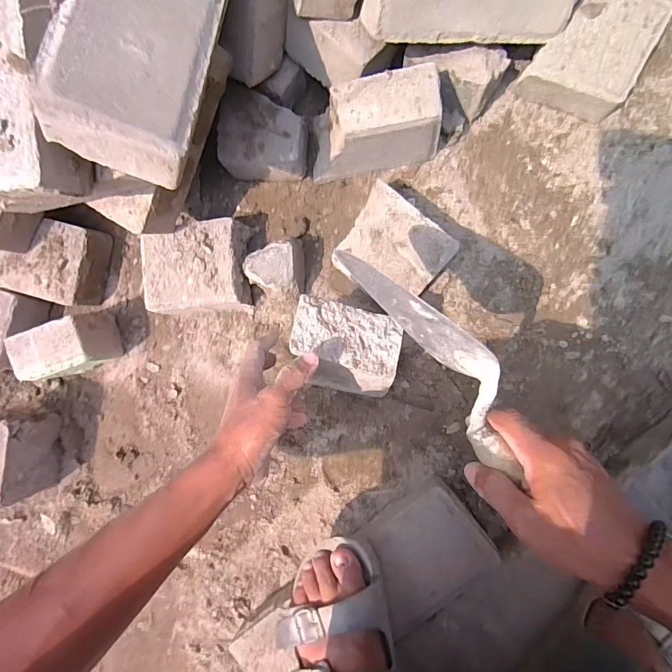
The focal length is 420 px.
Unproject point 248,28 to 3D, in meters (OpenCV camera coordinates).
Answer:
(-0.089, -0.305, 0.420)

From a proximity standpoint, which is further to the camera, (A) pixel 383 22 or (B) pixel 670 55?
(B) pixel 670 55

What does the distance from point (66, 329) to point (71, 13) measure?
0.343 metres

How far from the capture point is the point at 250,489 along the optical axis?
55.7cm

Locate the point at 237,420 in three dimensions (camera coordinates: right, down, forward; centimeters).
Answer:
(-8.1, 6.9, 33.4)

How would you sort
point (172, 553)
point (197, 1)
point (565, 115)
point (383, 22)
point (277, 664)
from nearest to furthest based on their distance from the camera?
1. point (172, 553)
2. point (197, 1)
3. point (383, 22)
4. point (277, 664)
5. point (565, 115)

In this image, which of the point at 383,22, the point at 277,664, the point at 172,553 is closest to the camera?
the point at 172,553

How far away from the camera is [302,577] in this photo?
0.459 m

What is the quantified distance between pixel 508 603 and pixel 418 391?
0.243 metres

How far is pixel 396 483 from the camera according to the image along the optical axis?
1.715ft

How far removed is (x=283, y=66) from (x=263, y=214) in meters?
0.172

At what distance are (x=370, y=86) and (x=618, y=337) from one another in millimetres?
398

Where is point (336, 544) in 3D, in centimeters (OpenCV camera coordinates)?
(-0.1, 23.4, 46.2)

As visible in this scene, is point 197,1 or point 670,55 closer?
point 197,1

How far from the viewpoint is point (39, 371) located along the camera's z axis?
51.5 centimetres

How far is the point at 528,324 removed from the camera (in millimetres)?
521

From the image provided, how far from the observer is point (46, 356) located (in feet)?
1.678

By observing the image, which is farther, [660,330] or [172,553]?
[660,330]

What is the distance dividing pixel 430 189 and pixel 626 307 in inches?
10.53

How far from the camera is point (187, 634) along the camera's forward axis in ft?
1.790

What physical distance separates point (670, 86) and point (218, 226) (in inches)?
21.67

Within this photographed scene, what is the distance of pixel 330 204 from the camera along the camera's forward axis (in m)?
0.556

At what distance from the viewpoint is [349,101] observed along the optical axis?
1.471ft
